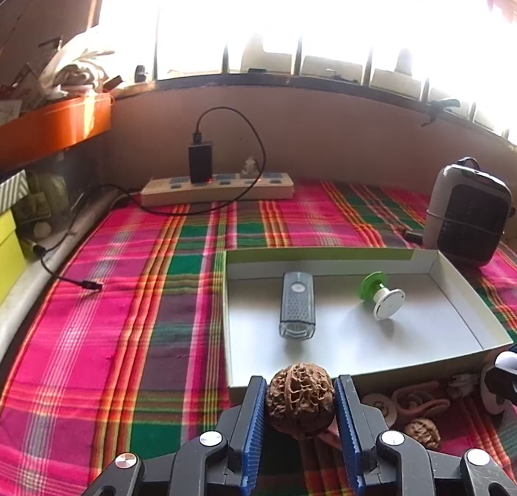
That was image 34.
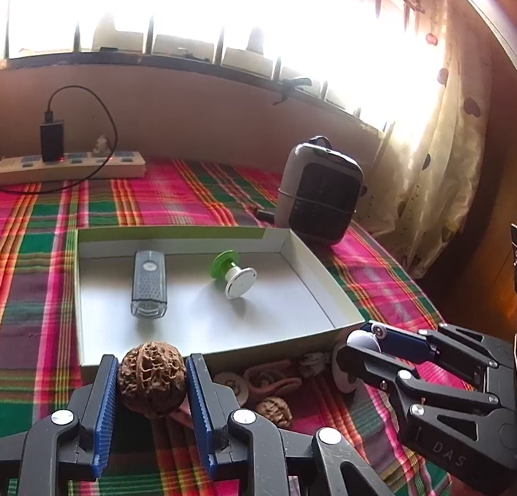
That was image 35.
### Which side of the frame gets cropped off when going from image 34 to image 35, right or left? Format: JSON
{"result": "left"}

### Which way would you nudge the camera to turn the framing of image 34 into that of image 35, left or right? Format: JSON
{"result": "right"}

